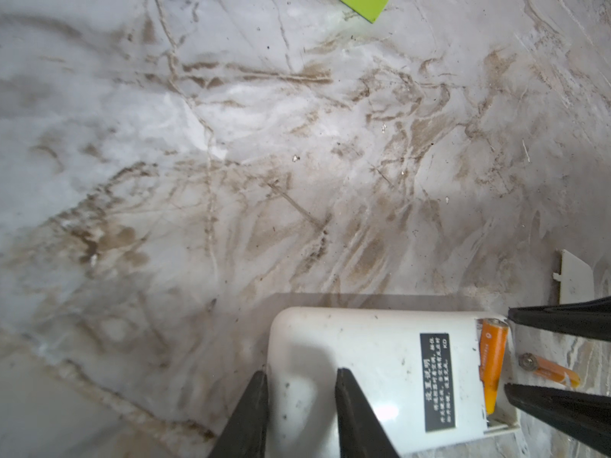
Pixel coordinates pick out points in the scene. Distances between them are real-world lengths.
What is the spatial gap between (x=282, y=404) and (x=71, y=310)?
7.8cm

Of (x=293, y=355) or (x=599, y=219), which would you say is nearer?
(x=293, y=355)

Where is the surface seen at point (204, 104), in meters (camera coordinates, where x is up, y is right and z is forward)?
(0.053, -0.046, 0.119)

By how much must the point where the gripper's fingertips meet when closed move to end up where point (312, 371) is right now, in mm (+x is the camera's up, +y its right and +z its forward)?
(5, 6, 2)

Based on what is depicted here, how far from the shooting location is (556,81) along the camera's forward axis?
265 millimetres

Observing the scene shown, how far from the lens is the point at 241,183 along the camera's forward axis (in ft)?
0.38

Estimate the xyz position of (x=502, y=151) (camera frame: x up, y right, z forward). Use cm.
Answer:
(5.5, 15.1, 20.4)

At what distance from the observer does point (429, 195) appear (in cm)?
16.2

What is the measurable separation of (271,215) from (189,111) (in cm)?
5.6

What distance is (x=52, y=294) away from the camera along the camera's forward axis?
8.4 centimetres

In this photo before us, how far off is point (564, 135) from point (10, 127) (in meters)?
0.38

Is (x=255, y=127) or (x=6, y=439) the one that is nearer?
(x=6, y=439)

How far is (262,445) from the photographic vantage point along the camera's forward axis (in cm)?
7.8

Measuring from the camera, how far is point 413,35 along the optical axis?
191 mm

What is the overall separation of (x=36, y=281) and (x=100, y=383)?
3.8cm

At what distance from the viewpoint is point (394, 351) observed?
0.353 ft

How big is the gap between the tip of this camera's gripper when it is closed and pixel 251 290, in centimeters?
4.0

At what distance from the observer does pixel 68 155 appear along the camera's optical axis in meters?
0.09

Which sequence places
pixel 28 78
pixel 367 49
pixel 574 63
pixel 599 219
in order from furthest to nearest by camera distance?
pixel 574 63 → pixel 599 219 → pixel 367 49 → pixel 28 78

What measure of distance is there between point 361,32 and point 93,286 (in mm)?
193

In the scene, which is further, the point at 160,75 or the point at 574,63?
the point at 574,63

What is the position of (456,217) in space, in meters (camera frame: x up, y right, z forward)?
(0.006, 0.097, 0.168)

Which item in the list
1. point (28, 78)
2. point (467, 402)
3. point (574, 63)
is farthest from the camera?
point (574, 63)

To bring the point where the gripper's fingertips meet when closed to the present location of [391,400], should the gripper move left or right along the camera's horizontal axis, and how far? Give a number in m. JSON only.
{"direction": "right", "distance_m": 0.038}

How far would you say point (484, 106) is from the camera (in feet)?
0.68

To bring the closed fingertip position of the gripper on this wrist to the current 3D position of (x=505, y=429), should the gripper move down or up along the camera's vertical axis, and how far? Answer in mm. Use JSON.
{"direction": "down", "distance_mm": 37}
